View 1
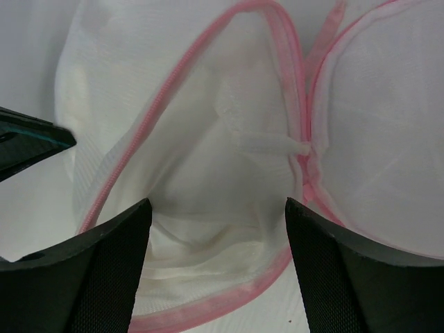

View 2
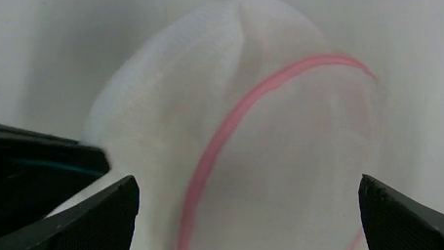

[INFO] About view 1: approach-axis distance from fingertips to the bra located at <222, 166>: 2 centimeters.
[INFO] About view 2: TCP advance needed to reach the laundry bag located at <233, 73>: 13 centimeters.
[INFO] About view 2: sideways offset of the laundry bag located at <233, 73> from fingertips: 1 centimeter left.
